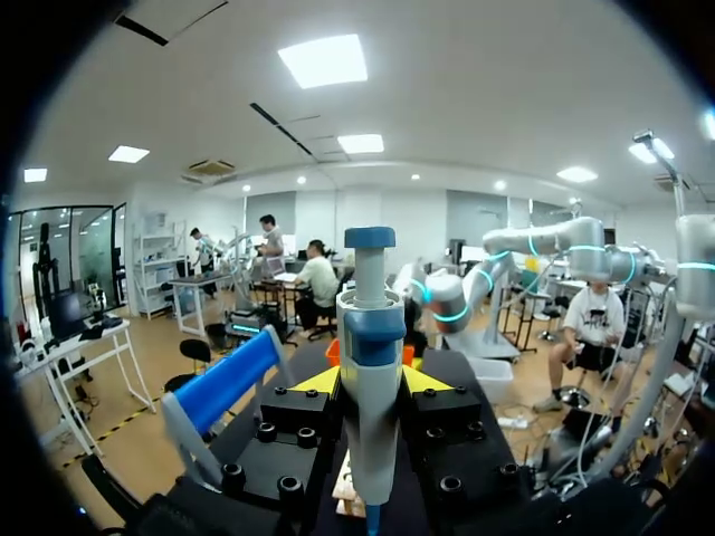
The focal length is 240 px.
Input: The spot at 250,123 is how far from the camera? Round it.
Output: 206 centimeters
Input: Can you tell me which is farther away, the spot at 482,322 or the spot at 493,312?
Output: the spot at 482,322
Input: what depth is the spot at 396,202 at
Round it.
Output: 537 centimeters
